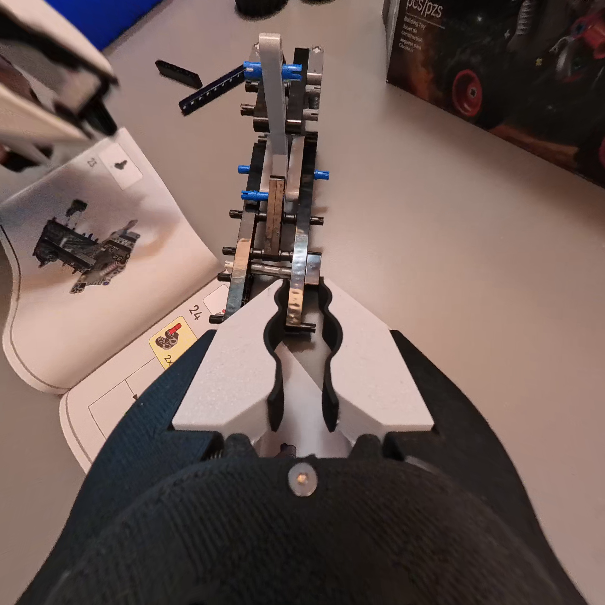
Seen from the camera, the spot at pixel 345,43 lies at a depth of 229 millimeters.
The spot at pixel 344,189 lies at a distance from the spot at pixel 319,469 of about 176 millimeters.
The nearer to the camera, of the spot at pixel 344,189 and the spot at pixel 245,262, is the spot at pixel 245,262.
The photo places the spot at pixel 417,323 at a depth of 148 millimeters.
